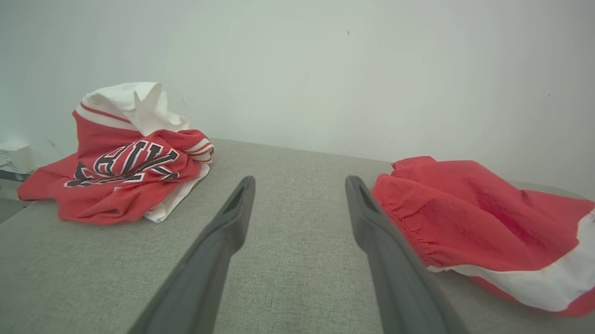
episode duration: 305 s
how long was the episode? The episode lasted 305 s.
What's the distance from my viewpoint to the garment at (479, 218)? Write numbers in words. Two hundred twenty-three millimetres.
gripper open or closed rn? The gripper is open.
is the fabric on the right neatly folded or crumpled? It's crumpled.
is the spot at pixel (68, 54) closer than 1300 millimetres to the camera Yes.
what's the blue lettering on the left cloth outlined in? Lettering is black and white, not blue.
